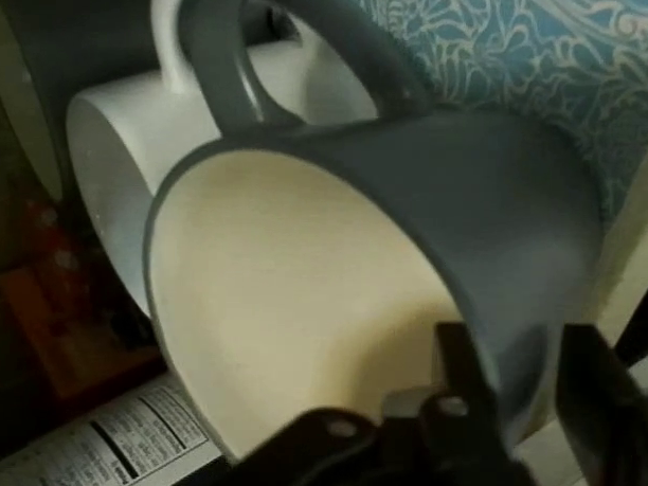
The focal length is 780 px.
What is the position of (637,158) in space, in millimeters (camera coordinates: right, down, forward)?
(83, -22, 202)

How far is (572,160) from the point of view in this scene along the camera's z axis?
21.4 centimetres

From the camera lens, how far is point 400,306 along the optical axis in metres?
0.231

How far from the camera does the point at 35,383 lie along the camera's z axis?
1.955 ft

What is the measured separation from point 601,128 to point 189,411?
194mm

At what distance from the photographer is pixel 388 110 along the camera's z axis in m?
0.224

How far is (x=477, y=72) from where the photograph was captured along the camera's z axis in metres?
0.242

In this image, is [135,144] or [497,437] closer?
[497,437]

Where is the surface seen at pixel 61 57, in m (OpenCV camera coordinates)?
(-0.091, -0.064, 0.281)

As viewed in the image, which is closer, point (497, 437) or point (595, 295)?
point (497, 437)

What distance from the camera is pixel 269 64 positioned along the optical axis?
0.260 metres

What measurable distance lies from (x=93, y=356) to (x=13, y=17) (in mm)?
235

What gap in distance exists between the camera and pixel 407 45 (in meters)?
0.266

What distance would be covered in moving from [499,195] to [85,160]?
0.161 metres

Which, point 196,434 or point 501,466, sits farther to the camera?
point 196,434

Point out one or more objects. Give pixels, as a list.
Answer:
- grey mug [371, 232]

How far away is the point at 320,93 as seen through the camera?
261mm
